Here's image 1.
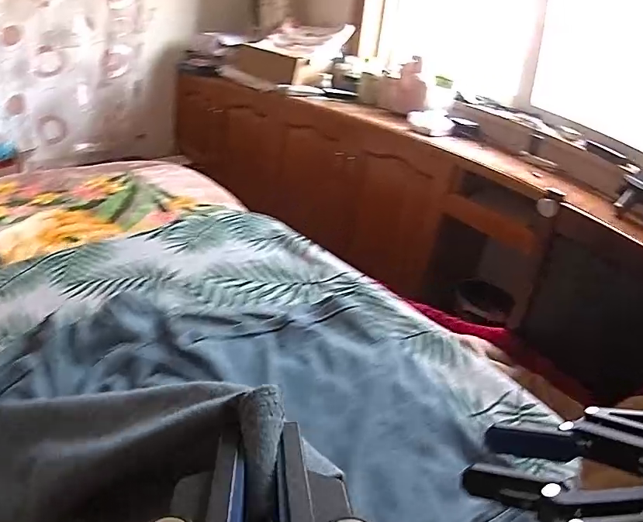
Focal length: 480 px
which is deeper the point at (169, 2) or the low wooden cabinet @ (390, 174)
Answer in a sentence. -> In terms of distance to the camera, between the point at (169, 2) and the low wooden cabinet @ (390, 174) the larger belongs to the point at (169, 2).
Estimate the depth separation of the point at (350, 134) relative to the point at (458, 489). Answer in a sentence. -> Depth-wise, the point at (350, 134) exceeds the point at (458, 489) by 1.38 metres.
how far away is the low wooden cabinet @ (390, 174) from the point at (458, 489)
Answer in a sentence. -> From the point at (458, 489) to the low wooden cabinet @ (390, 174) it is 1.39 metres.
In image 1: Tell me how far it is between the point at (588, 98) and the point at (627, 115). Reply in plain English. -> Straight-line distance, the point at (588, 98) to the point at (627, 115): 0.16 metres.
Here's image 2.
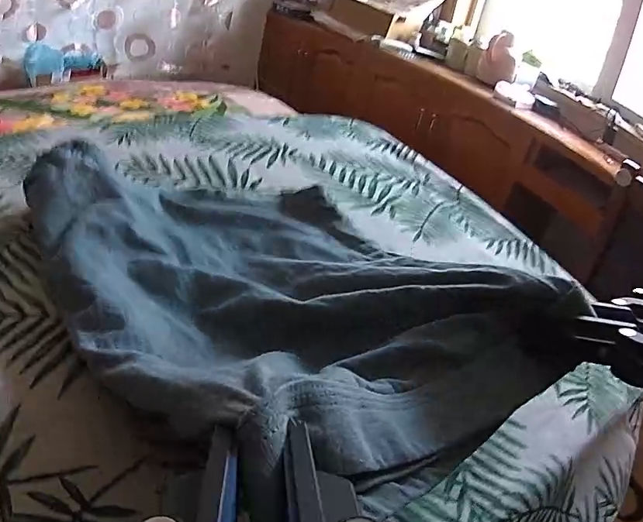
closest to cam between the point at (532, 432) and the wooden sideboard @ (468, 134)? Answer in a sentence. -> Of the point at (532, 432) and the wooden sideboard @ (468, 134), the one in front from the camera's view is the point at (532, 432).
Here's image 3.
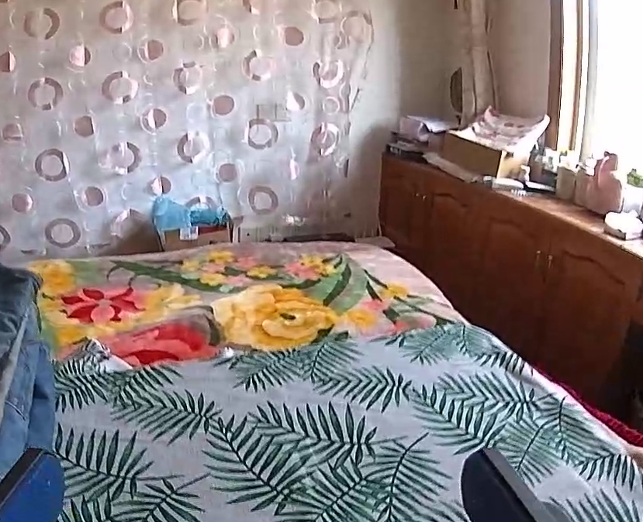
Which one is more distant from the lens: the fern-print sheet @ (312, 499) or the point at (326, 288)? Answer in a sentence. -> Between the fern-print sheet @ (312, 499) and the point at (326, 288), the object deeper in the scene is the point at (326, 288).
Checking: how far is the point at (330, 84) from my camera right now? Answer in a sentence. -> The camera's distance to the point at (330, 84) comes out to 2.25 metres.
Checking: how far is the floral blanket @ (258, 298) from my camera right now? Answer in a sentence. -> The image puts the floral blanket @ (258, 298) at a depth of 1.29 metres.
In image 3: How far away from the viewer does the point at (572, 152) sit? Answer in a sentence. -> The camera is separated from the point at (572, 152) by 1.93 metres.
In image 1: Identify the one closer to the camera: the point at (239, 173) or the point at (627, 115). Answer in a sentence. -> The point at (239, 173) and the point at (627, 115) differ in depth, and the closer of them is the point at (627, 115).
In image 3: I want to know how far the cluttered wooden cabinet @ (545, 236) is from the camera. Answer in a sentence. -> In camera coordinates, the cluttered wooden cabinet @ (545, 236) has a depth of 1.62 metres.
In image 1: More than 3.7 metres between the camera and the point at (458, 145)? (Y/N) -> N.
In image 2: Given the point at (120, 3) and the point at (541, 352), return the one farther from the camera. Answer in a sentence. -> Of the pair the point at (120, 3) and the point at (541, 352), the one farther out is the point at (120, 3).
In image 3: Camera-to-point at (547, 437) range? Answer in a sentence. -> Along the camera's viewing axis, the point at (547, 437) is 0.45 metres out.
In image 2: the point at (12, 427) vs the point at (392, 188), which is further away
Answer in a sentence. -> Of the point at (12, 427) and the point at (392, 188), the one farther from the camera is the point at (392, 188).
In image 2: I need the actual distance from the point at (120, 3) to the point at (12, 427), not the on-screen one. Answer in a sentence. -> Measured in 3D, the distance from the point at (120, 3) to the point at (12, 427) is 2.18 metres.
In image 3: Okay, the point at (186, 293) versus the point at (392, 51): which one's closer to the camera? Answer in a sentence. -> For the point at (186, 293) versus the point at (392, 51), closer to the camera is the point at (186, 293).
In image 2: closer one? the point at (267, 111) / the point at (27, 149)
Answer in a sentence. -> Of the point at (27, 149) and the point at (267, 111), the one nearer the lens is the point at (27, 149).
